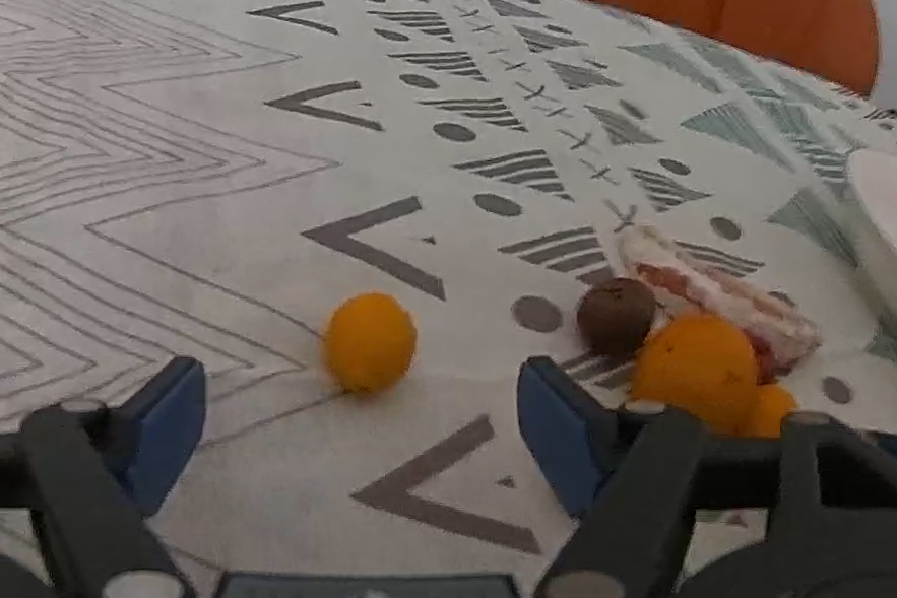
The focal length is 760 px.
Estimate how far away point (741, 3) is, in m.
0.834
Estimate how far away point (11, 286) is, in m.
0.180
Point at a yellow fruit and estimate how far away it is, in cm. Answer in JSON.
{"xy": [371, 337], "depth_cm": 18.4}
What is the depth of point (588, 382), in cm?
21.5
